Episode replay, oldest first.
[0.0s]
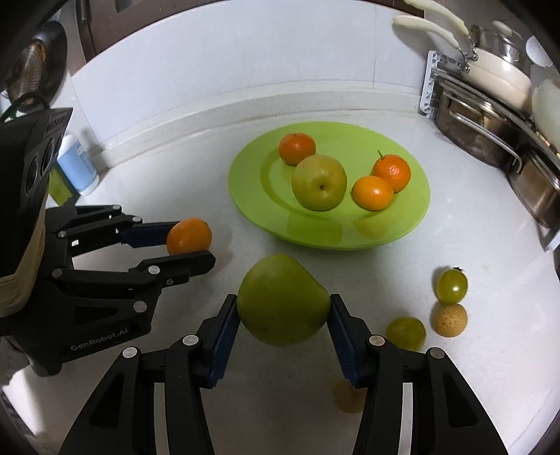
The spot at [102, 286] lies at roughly 76 millimetres from the camera.
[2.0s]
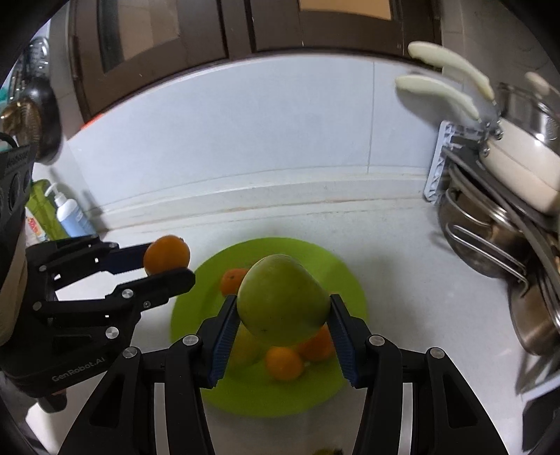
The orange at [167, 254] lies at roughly 123 millimetres from the camera.
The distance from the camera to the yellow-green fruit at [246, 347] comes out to 172 millimetres.
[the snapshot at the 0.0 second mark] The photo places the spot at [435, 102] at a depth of 312 millimetres.
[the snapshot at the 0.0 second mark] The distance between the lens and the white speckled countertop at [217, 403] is 111 millimetres.
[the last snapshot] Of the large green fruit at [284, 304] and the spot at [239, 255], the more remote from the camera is the spot at [239, 255].
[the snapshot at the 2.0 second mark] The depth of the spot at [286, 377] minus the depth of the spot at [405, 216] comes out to -169 millimetres.
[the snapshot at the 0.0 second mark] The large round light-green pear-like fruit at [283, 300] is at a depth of 95 millimetres.
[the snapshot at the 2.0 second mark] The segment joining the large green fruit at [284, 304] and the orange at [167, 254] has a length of 82 millimetres.
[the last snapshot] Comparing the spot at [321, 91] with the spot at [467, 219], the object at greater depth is the spot at [321, 91].
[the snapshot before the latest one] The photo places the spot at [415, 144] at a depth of 276 millimetres.
